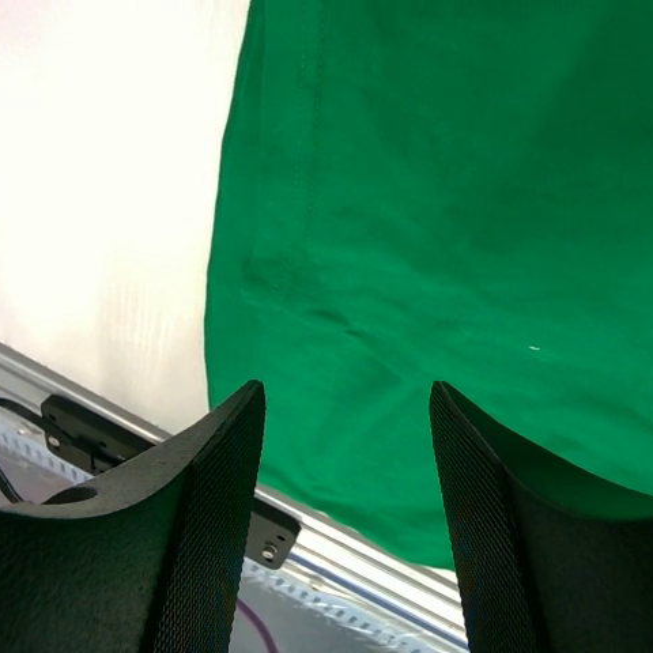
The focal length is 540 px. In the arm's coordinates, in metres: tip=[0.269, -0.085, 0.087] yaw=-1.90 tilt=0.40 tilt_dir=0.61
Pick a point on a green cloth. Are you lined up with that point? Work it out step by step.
Green cloth: at (521, 203)
Spot straight below the gripper: (407, 270)
Gap right in the picture ~ 0.036 m
Gap up in the picture ~ 0.033 m
Picture right, in the arm's axes = (cos(yaw), sin(yaw)) = (cos(-1.90), sin(-1.90)) = (-0.323, -0.946)
Picture up, in the arm's axes = (-sin(yaw), cos(yaw)) = (0.946, -0.323)
Move = gap right * picture right + gap up * picture up = 0.036 * (-0.323, -0.946) + 0.033 * (0.946, -0.323) = (0.020, -0.045) m
New position = tip + move = (0.269, -0.085) + (0.020, -0.045) = (0.289, -0.130) m
Length of the move = sqrt(0.020**2 + (-0.045)**2) = 0.049 m
Lined up (within 0.02 m)? 0.049 >= 0.02, so no
